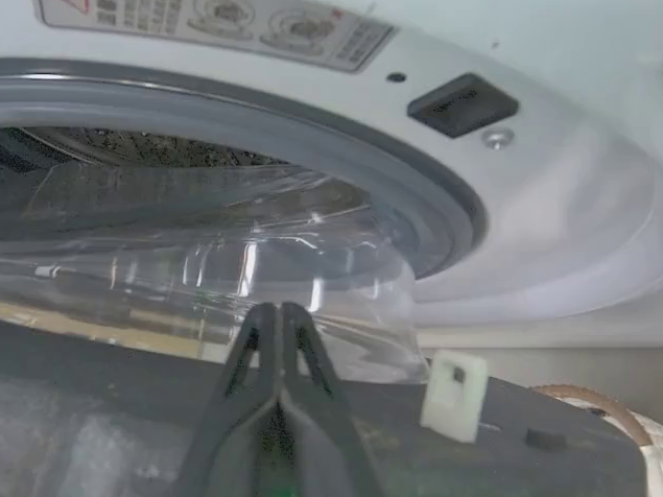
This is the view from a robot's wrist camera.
| the washer near (594, 178) depth estimate | 19.2 centimeters. |
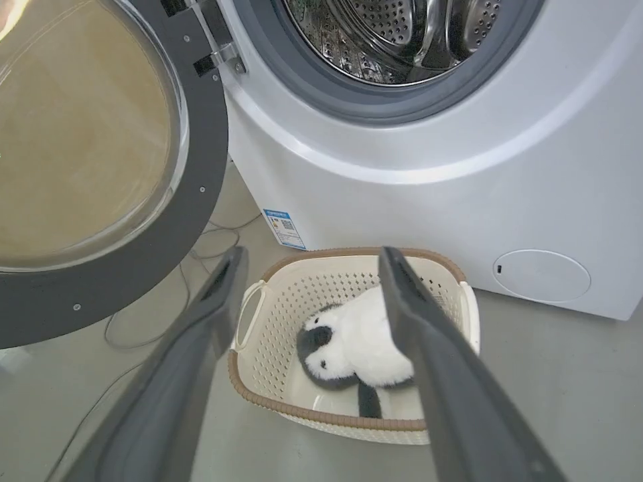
| the point at (461, 393) depth estimate | 6.6 centimeters. |
